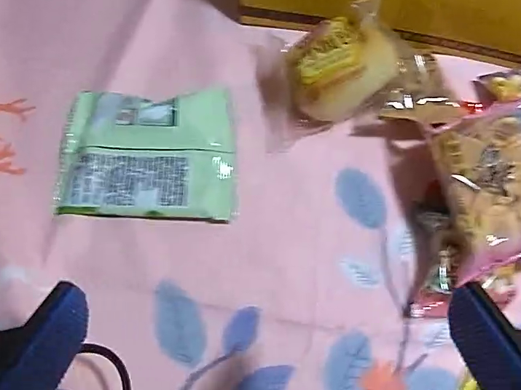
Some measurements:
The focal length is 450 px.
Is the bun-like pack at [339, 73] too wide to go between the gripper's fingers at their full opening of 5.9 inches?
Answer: nope
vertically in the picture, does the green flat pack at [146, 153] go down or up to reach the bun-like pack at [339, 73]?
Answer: up
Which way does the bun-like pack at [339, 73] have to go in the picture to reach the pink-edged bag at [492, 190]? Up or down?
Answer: down
